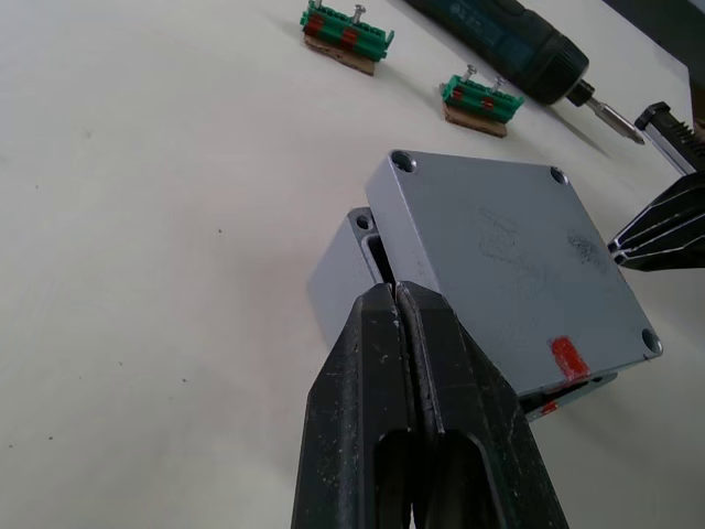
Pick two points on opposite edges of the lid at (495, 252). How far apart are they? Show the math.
Physical span ≈ 7.0 cm
Edge pixels: (439, 154), (571, 384)
Span in pixels = sqrt((571 - 439)^2 + (384 - 154)^2) = 265 px
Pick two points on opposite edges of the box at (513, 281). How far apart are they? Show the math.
Physical span ≈ 9.8 cm
Edge pixels: (343, 220), (654, 333)
Span in pixels = sqrt((654 - 343)^2 + (333 - 220)^2) = 331 px
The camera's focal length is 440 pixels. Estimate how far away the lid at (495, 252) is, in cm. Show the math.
Depth = focal length * physical span / span in pixels = 440 * 7.0 / 265 = 11.6 cm
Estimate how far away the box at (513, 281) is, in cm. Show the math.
Depth = focal length * physical span / span in pixels = 440 * 9.8 / 331 = 13.0 cm
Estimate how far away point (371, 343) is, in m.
0.071
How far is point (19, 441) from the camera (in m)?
0.105
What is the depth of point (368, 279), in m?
0.115
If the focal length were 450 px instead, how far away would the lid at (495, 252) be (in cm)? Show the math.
Depth = focal length * physical span / span in pixels = 450 * 7.0 / 265 = 11.9 cm
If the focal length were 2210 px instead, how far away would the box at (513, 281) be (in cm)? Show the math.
Depth = focal length * physical span / span in pixels = 2210 * 9.8 / 331 = 65.4 cm
